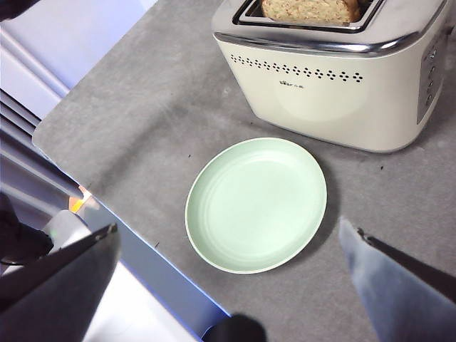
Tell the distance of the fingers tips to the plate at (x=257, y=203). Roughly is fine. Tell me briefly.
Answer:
The plate at (x=257, y=203) lies roughly 31cm from the fingertips.
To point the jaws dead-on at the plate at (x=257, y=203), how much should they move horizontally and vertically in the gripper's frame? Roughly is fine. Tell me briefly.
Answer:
Go 3cm to the right and 13cm down.
